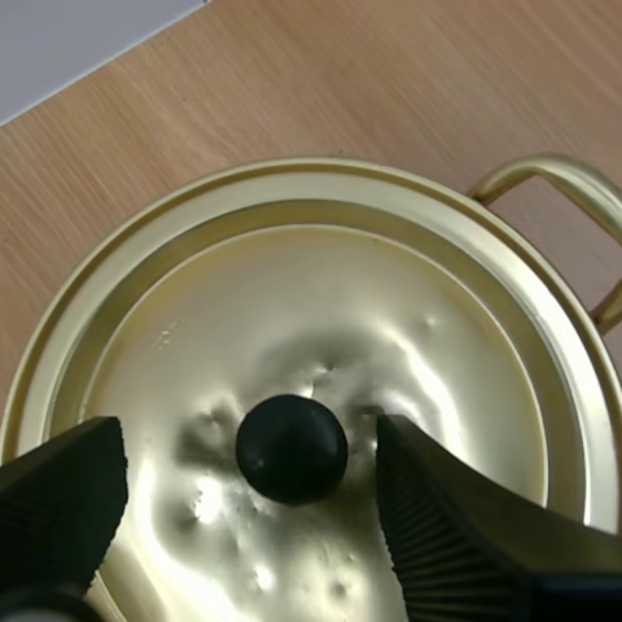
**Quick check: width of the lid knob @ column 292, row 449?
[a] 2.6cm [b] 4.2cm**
a

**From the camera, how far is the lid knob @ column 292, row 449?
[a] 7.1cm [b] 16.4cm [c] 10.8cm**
c

